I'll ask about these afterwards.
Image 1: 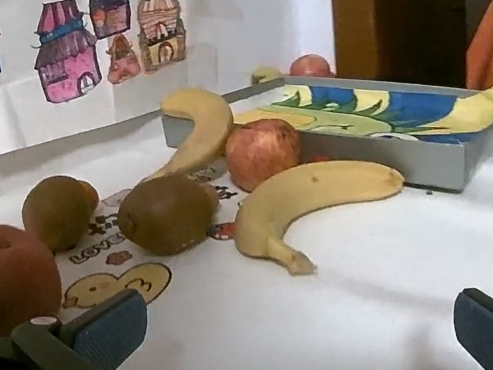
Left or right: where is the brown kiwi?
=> left
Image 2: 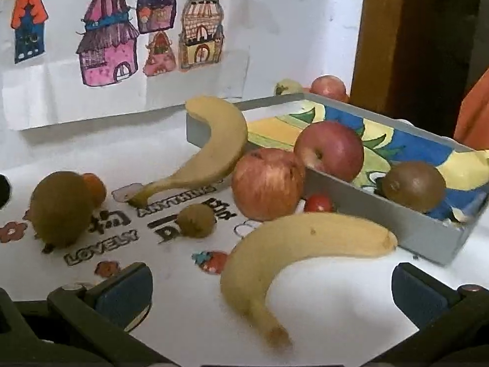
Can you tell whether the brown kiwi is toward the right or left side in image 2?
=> left
